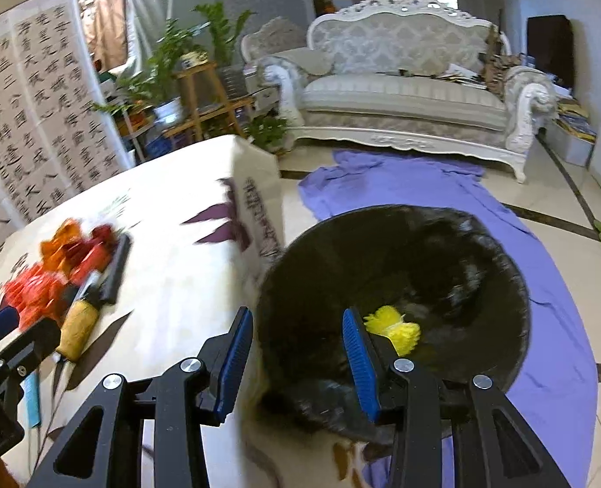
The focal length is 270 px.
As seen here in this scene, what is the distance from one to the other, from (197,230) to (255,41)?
3.340 meters

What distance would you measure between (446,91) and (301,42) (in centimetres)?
300.0

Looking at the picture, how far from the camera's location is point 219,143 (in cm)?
40.9

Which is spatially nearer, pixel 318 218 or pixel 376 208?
pixel 376 208

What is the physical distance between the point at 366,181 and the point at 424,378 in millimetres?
1398

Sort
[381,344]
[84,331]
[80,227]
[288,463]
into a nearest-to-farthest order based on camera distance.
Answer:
[381,344] → [288,463] → [84,331] → [80,227]

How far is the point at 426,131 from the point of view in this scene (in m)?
1.336

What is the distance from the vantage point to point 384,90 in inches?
50.58

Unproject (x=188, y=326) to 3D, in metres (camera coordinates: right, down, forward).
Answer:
(-0.074, 0.054, 0.160)

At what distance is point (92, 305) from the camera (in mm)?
171

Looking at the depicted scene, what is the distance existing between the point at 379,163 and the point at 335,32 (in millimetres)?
1245

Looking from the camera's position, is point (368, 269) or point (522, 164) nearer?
point (368, 269)

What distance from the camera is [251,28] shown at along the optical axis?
101.13 inches

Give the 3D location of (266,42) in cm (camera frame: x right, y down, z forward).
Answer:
(-41.0, -249.0, 263.6)

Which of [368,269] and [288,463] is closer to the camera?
[288,463]

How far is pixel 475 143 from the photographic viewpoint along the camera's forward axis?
122.5 centimetres

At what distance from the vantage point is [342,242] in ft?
1.081

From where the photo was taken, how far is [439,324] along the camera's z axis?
1.041 ft

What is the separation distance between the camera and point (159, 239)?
0.237 meters

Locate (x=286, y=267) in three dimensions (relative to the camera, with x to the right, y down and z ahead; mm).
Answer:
(-15, 25, 292)

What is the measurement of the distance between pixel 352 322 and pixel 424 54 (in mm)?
2136

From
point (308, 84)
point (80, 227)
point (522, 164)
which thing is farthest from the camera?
point (308, 84)

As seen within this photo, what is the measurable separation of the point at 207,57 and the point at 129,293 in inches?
56.62
